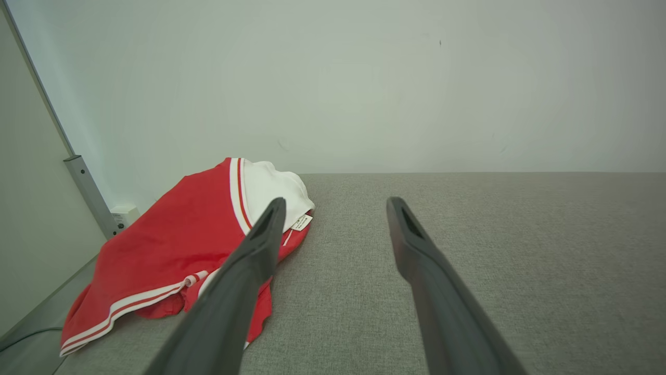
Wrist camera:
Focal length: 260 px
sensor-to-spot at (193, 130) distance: 26.7 inches
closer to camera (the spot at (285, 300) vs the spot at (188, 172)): the spot at (285, 300)
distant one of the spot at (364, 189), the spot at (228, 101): the spot at (228, 101)
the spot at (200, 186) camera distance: 11.8 inches
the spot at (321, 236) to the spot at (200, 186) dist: 6.2 inches
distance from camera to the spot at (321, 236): 12.3 inches
